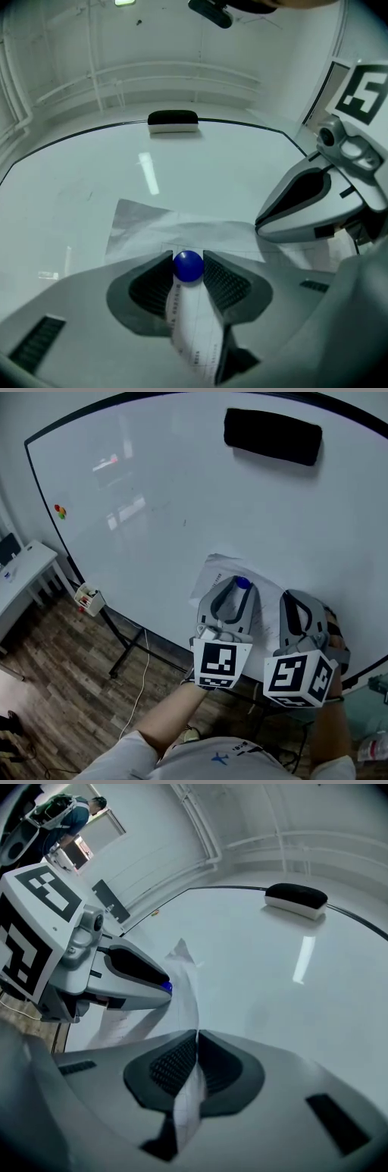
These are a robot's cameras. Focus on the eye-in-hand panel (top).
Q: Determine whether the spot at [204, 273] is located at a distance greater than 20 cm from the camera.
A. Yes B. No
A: B.
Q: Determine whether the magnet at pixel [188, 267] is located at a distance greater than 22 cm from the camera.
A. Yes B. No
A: B.
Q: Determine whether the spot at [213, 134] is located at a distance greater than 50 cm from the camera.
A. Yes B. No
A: B.
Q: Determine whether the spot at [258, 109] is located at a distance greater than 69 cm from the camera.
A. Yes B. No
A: A.
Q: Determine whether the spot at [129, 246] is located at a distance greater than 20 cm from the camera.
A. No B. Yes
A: A.
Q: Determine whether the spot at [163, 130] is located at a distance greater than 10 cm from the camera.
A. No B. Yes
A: B.
